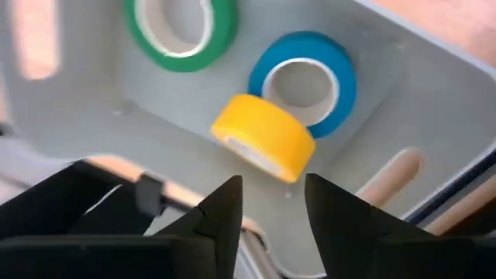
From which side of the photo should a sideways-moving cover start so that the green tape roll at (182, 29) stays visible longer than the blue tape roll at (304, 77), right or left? right
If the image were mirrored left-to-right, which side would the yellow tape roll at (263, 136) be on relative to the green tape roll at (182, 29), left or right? left
